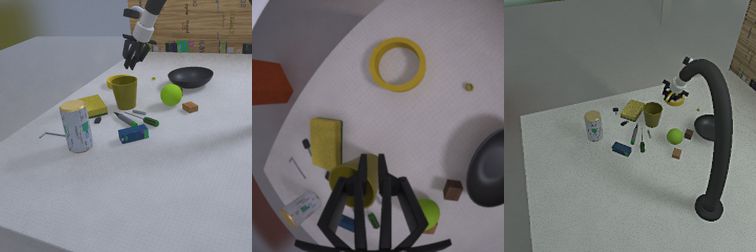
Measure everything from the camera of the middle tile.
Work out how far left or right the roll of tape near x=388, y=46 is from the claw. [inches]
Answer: 1.1 inches to the right
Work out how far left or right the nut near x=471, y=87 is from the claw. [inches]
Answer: 6.5 inches to the right
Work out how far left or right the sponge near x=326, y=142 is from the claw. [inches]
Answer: 3.8 inches to the left
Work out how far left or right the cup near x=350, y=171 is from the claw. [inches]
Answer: 1.7 inches to the left
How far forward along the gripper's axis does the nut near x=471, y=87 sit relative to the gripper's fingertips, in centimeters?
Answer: about 7.4 centimeters
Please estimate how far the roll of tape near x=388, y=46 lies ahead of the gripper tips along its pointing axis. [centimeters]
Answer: about 13.7 centimeters
